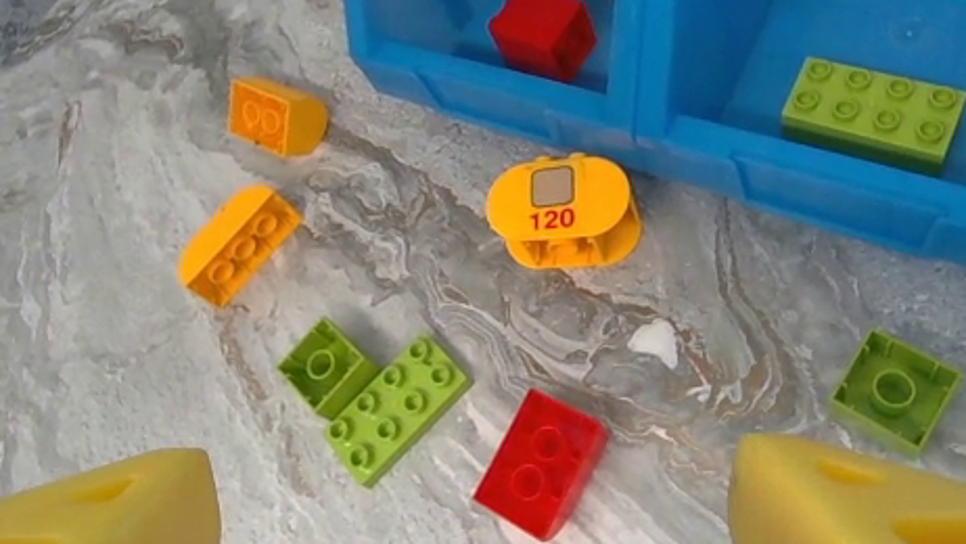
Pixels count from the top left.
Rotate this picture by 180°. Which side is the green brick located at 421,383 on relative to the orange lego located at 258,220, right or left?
left
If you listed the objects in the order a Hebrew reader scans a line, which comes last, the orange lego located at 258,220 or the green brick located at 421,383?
the orange lego
